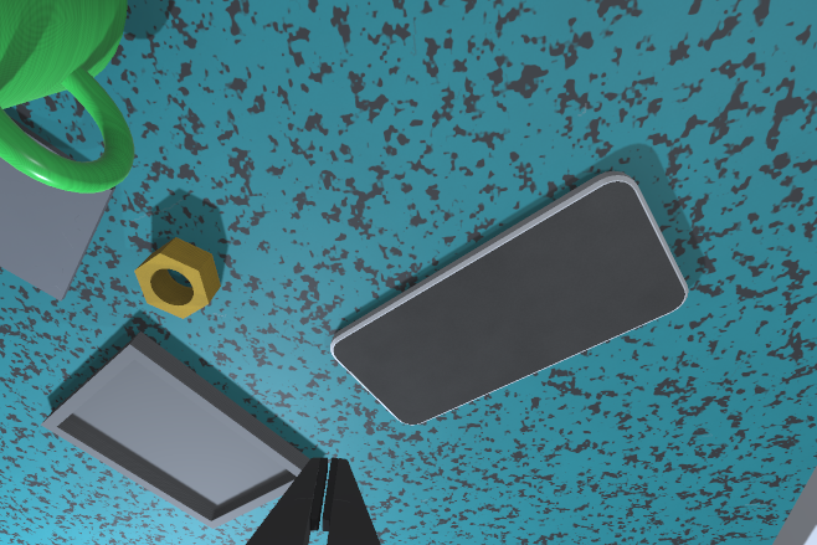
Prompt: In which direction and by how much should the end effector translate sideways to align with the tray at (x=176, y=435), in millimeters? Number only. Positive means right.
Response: -120

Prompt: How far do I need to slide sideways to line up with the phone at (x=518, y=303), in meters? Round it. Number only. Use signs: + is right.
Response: 0.08

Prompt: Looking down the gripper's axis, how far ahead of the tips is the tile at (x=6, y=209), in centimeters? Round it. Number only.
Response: 12

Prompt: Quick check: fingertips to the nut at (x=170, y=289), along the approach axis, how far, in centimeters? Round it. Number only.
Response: 12

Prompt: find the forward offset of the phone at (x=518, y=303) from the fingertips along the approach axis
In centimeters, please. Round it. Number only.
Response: 10

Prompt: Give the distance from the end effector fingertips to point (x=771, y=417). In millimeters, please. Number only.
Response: 263

